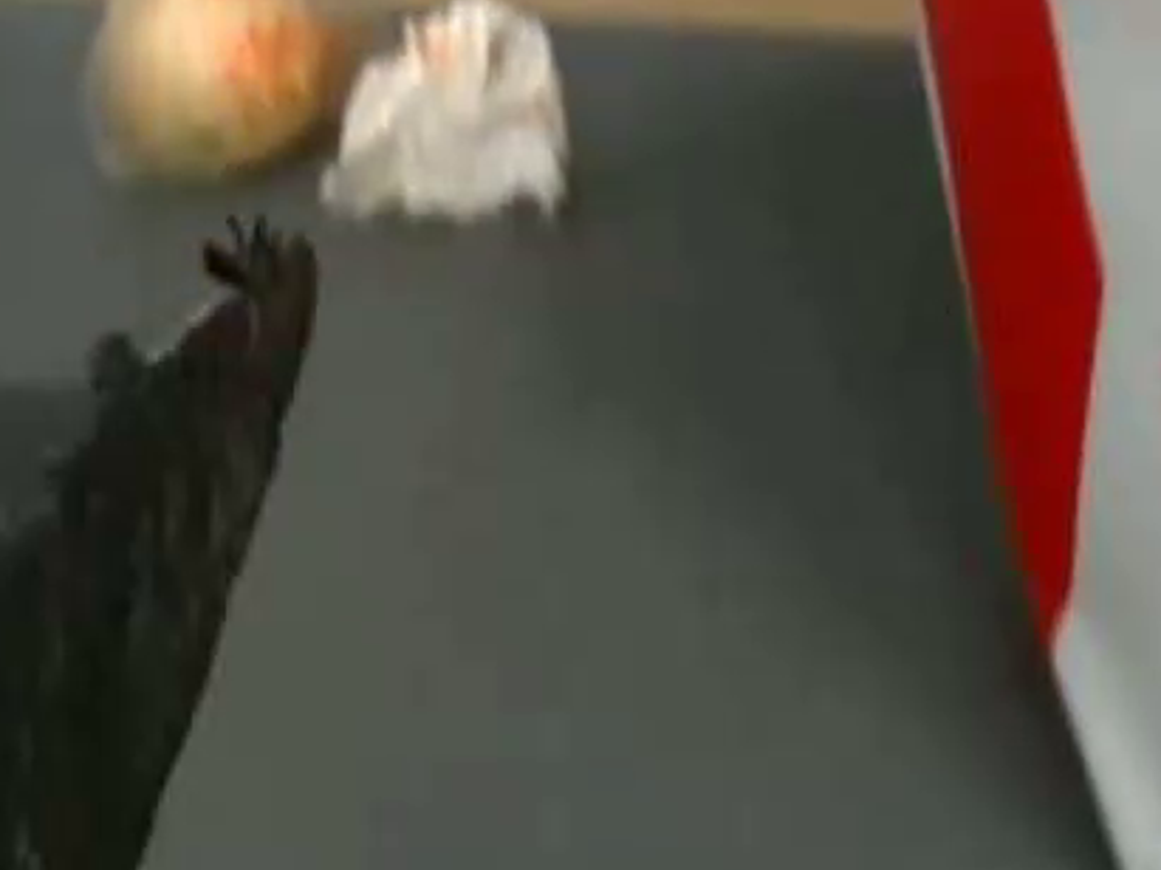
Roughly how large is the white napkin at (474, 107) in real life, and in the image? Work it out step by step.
Real size ~ 7.4 cm
Opposite edges: (348, 107), (560, 107)
Size in pixels = 560 - 348 = 212 px
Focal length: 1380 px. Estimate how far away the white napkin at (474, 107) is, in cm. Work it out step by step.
Depth = focal length * real size / size in pixels = 1380 * 7.4 / 212 = 48.2 cm
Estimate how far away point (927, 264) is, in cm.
44.0
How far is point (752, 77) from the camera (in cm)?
56.4
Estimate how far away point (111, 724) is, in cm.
9.0
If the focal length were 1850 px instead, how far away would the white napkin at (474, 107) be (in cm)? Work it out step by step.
Depth = focal length * real size / size in pixels = 1850 * 7.4 / 212 = 64.6 cm
